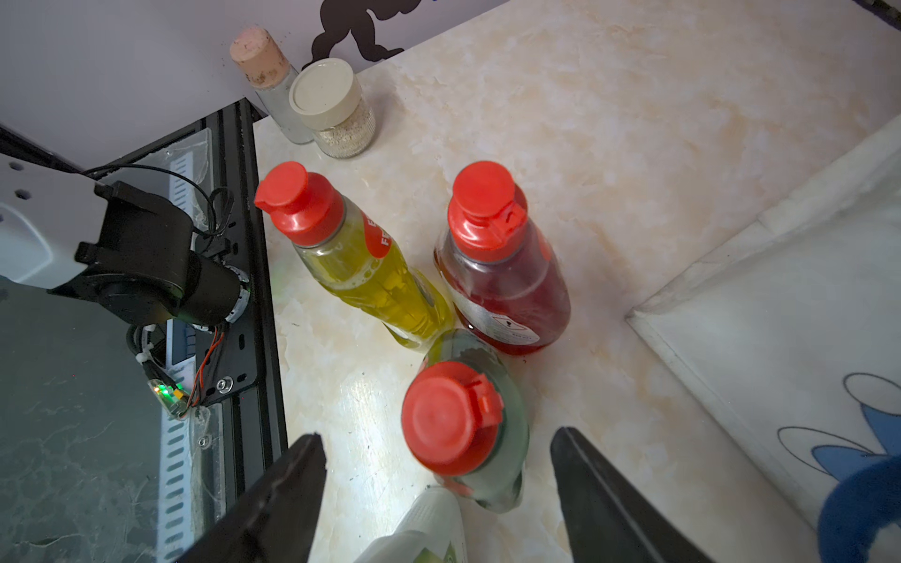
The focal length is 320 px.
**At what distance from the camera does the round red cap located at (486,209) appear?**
10.1 cm.

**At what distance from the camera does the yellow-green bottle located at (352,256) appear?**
15.3 cm.

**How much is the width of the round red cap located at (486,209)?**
2.8 cm.

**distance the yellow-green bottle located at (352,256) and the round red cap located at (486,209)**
7.8 cm.

